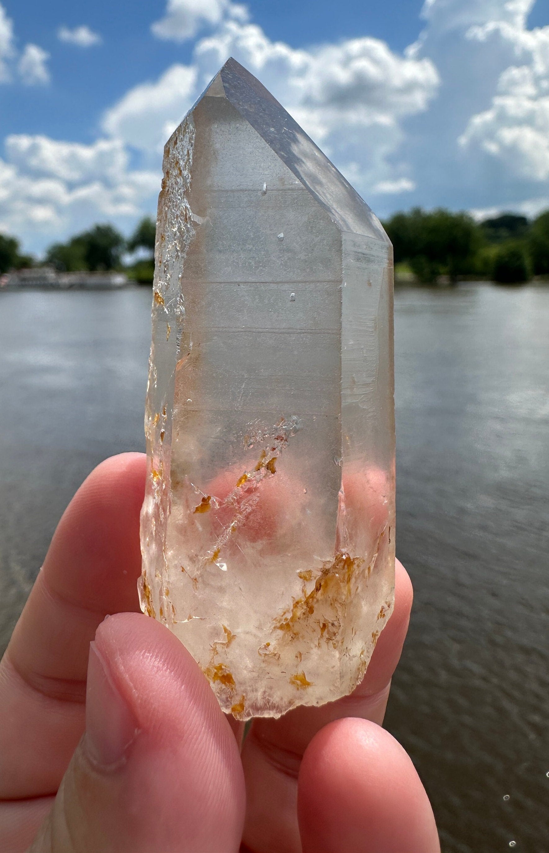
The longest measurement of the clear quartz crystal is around 3.3 inches.
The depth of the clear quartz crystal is 3.9 inches.
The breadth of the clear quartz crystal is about 1.2 inches.
